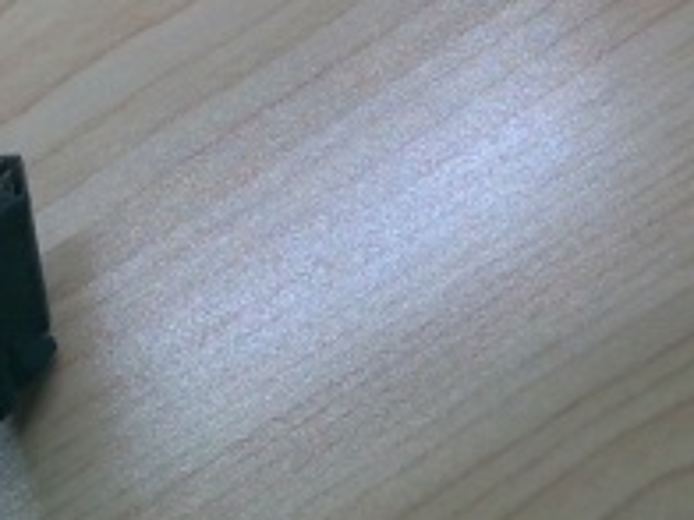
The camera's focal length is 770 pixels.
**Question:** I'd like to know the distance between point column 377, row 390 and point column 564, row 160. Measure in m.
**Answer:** 0.041 m

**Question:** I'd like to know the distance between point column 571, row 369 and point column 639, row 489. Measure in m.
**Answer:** 0.016 m

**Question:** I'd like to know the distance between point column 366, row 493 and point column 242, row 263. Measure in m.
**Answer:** 0.033 m

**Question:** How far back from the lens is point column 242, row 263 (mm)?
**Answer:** Maybe 101 mm.

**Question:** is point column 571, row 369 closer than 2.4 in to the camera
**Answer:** no

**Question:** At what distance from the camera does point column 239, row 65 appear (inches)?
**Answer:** I'd estimate 4.3 in.

